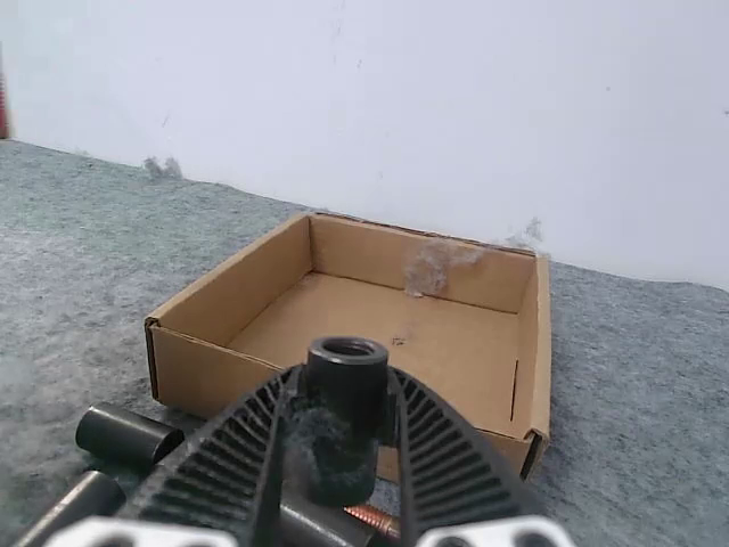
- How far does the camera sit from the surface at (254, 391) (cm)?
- 11.0 cm
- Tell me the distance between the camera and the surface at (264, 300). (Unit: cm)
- 31.9 cm
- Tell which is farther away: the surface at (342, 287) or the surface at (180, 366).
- the surface at (342, 287)
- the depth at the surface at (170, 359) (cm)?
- 21.9 cm
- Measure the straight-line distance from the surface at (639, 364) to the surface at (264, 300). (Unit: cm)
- 22.5 cm
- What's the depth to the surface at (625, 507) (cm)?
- 20.3 cm
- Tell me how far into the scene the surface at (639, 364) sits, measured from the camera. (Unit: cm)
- 29.8 cm
